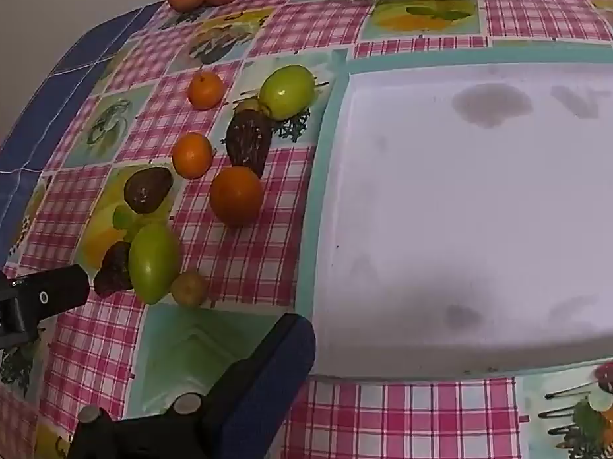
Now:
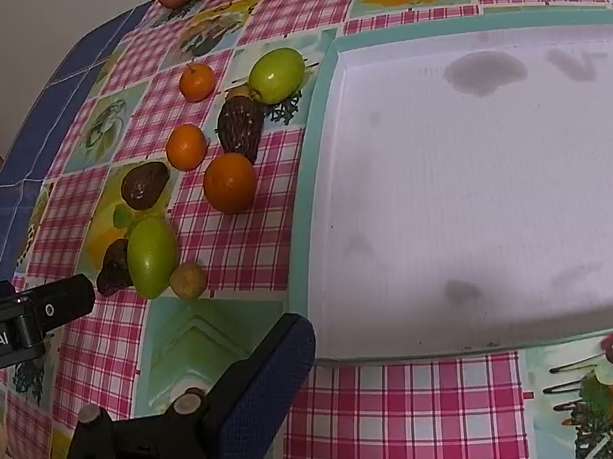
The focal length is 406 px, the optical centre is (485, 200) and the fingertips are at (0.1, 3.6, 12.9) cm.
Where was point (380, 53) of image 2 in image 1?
[390, 78]
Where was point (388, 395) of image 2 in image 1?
[388, 413]
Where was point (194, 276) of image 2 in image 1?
[196, 284]
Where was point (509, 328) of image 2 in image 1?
[507, 354]
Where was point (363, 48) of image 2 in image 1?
[373, 72]
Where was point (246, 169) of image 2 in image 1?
[253, 183]
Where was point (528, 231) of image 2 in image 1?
[528, 262]
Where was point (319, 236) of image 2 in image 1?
[325, 256]
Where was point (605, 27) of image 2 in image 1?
[610, 66]
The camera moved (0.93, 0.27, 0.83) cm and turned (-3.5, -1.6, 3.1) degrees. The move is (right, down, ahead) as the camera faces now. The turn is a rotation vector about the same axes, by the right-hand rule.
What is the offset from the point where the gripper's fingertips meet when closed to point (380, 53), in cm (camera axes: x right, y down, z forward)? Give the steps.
In image 1: (390, 78)
Lens distortion: too large to triangulate
Depth by eye ≈ 29.0 cm
Right of the camera ≈ -8.1 cm
Down from the camera ≈ -11.3 cm
Offset = (right, down, depth) - fingertips = (-8.1, -11.3, 29.0) - (0.1, 3.6, 12.9) = (-8.2, -14.9, 16.1) cm
Between the fingers? no
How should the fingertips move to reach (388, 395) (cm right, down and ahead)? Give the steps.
In image 1: (388, 413)
Lens distortion: significant, but it mostly cancels in the depth
Corrected for the turn = (388, 413) rotated by (3.5, 1.6, -3.1) degrees = (413, 386)
Disparity in x = 413 - 388 = 25 px
Pixels from centre = 413 - 485 = -72 px
Depth = (focal length × move right - pixels from centre × move ahead) / disparity = (406 × 0.93 - (-72) × 0.83) / 25 = (377.58 - (-59.76)) / 25 = 437.34 / 25 = 17.5 cm
Right of the camera ≈ -4.6 cm
Down from the camera ≈ 9.4 cm
Offset = (right, down, depth) - fingertips = (-4.6, 9.4, 17.5) - (0.1, 3.6, 12.9) = (-4.7, 5.8, 4.6) cm
Between the fingers? no
